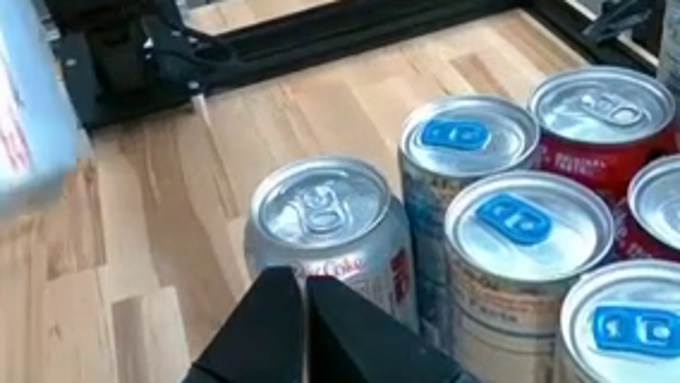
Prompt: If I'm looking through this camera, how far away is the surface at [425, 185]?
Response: 11.5 in.

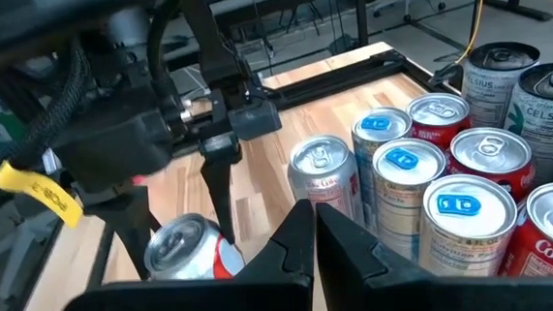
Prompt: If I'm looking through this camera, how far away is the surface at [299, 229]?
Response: 3.2 in.

